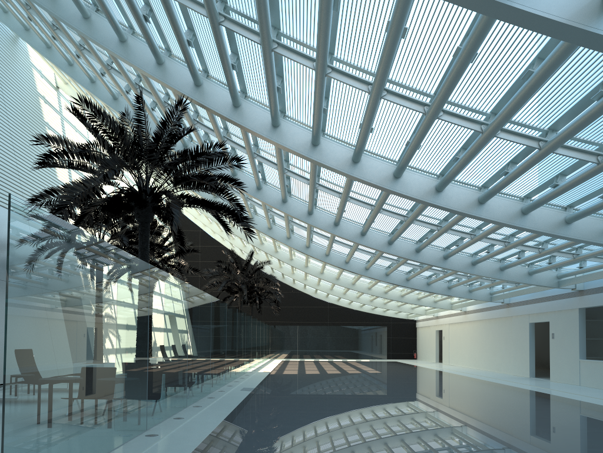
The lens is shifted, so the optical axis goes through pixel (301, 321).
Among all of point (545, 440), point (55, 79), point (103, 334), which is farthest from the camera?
point (55, 79)

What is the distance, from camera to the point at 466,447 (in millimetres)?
7213

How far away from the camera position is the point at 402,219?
1428 centimetres

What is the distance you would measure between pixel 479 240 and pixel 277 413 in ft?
24.8

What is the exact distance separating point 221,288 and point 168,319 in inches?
766

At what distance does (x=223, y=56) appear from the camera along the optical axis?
361 inches

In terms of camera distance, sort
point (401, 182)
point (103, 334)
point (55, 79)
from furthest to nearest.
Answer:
point (55, 79) → point (401, 182) → point (103, 334)

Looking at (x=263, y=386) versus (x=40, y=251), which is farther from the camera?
(x=263, y=386)

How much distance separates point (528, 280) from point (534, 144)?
986 centimetres

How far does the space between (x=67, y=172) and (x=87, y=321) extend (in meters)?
19.6

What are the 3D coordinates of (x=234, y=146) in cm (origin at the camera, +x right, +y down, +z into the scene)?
(-187, -490, 1434)

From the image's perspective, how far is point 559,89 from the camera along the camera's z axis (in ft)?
23.2

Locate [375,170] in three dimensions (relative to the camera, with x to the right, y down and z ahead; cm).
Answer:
(162, -329, 1113)

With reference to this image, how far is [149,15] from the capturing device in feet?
32.5

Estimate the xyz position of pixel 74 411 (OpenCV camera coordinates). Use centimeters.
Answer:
(-244, 96, 552)

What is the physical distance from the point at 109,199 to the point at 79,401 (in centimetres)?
730

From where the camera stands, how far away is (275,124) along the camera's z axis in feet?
36.2

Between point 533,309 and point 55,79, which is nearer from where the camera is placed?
point 533,309

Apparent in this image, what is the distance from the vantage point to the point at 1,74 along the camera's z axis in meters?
18.4

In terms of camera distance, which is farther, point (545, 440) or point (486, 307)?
point (486, 307)

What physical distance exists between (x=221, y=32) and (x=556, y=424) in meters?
8.97

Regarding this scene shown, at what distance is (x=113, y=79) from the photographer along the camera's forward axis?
1495 centimetres

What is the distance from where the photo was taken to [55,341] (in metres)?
5.08
